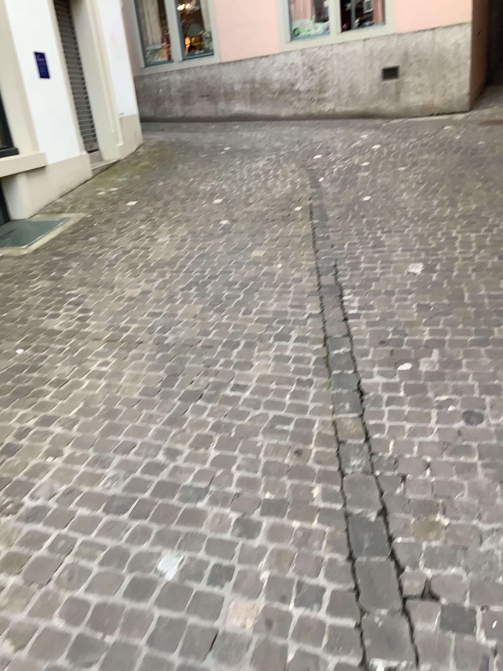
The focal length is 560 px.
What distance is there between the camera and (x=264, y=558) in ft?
5.78

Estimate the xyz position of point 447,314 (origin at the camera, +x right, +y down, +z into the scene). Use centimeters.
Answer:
(106, -7, 301)

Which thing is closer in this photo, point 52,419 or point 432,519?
point 432,519

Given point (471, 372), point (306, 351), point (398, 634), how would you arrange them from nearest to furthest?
point (398, 634), point (471, 372), point (306, 351)

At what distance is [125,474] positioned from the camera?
216 cm

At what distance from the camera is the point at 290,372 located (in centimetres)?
272

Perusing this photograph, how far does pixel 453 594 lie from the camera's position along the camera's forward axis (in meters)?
1.58

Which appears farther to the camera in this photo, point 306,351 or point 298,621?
point 306,351

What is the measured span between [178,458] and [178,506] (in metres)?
0.26

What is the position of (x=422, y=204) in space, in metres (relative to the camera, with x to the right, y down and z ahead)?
(1.44, -1.04, 4.71)

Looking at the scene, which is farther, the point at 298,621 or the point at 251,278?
the point at 251,278

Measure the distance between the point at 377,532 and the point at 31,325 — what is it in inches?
98.6

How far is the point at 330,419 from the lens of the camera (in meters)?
2.37

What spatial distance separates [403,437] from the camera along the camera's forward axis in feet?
7.25

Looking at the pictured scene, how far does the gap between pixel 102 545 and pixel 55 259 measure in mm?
3149

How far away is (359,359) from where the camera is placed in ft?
9.10

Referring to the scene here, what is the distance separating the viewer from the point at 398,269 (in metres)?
3.64

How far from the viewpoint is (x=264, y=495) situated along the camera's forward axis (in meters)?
2.00

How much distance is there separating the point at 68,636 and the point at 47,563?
295 mm

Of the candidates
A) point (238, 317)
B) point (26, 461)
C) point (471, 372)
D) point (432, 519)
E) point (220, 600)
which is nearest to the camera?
point (220, 600)

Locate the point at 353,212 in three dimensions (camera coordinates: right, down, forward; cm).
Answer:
(89, -100, 482)

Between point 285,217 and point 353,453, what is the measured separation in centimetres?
314

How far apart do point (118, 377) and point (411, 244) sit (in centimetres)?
233
